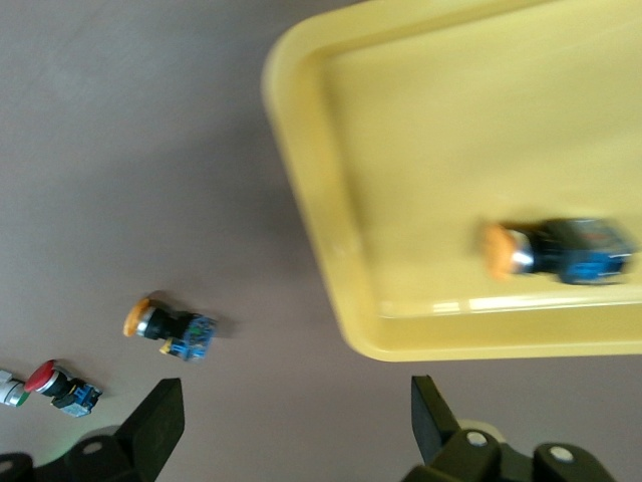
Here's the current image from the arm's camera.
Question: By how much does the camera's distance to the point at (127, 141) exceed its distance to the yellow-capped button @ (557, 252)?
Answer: ~39 millimeters

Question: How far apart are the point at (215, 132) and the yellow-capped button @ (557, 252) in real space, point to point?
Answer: ~234 millimeters

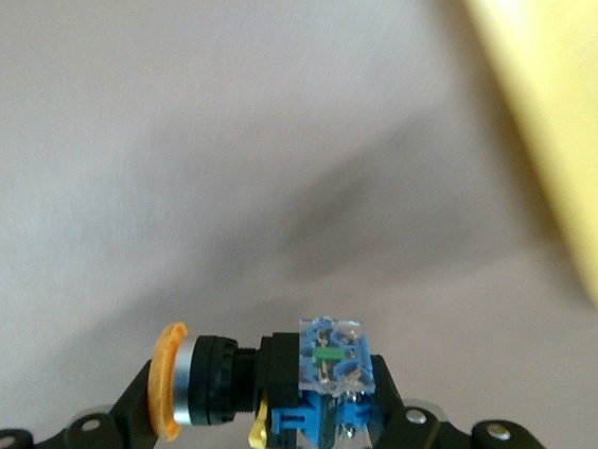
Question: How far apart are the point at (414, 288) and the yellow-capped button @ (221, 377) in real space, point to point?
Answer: ~118 millimeters

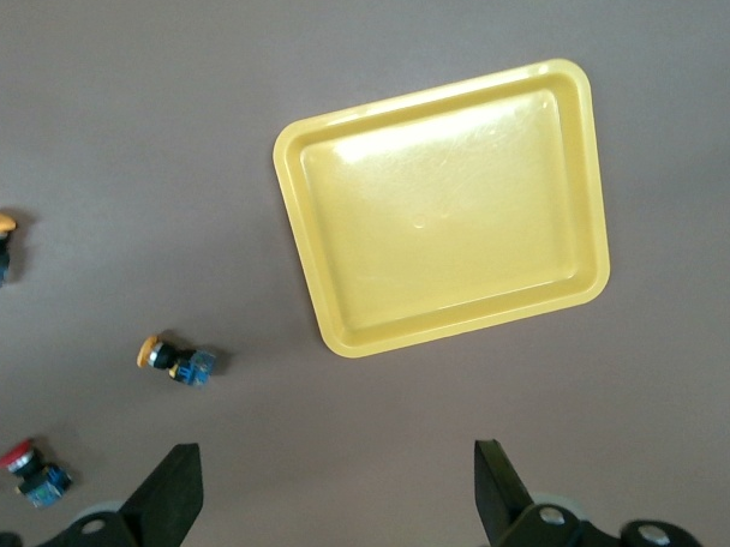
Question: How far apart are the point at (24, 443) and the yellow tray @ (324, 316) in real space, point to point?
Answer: ~408 millimeters

